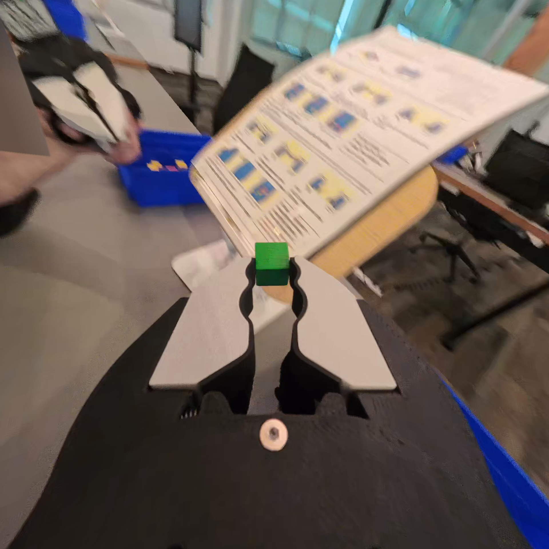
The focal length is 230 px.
what is distance of the tilted wooden board at [386, 220] to the camera
(in inches)
10.0
what is distance of the spot at pixel [338, 89] to the camera
(in inches)
13.4
what is distance of the grey table at [74, 267] to the camera
(in inches)
15.9
what is distance of the spot at pixel [147, 235] to the camera
(in inches)
19.6
what is distance of the spot at pixel [291, 406] to the camera
(in inches)
13.5
what is distance of the spot at pixel [339, 156] to the camera
(in inches)
11.8
How far back from the lens is the spot at pixel [308, 145], in inches?
12.7
depth check: the spot at pixel [446, 131] vs the spot at pixel [294, 34], which is farther
spot at pixel [294, 34]
